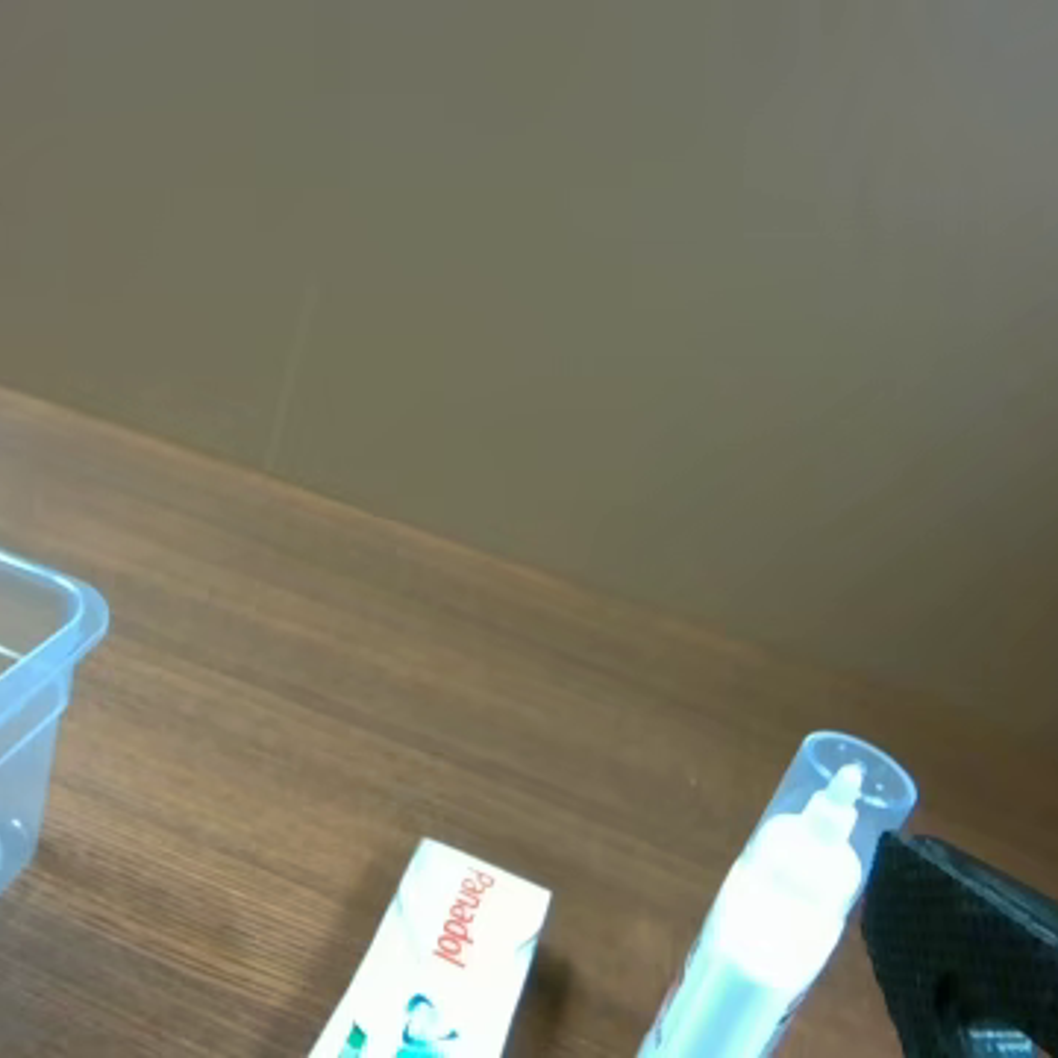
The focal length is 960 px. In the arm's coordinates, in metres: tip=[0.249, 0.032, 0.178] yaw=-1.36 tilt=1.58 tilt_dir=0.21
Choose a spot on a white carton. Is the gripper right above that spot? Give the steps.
White carton: at (433, 988)
Going straight down, the gripper lands: below the image
Error right in the image ≈ 0.045 m
Error up in the image ≈ 0.133 m
Image right, in the arm's axes = (cos(yaw), sin(yaw)) = (cos(-1.36), sin(-1.36)) = (0.209, -0.978)
Image up, in the arm's axes = (-sin(yaw), cos(yaw)) = (0.978, 0.209)
Move = error right × image right + error up × image up = 0.045 × (0.209, -0.978) + 0.133 × (0.978, 0.209) = (0.139, -0.016) m
Goal = tip + move = (0.249, 0.032) + (0.139, -0.016) = (0.388, 0.016) m
Length of the move = √(0.139² + (-0.016)²) = 0.140 m
Lined up (within 0.02 m)? 0.140 ≥ 0.02, so no
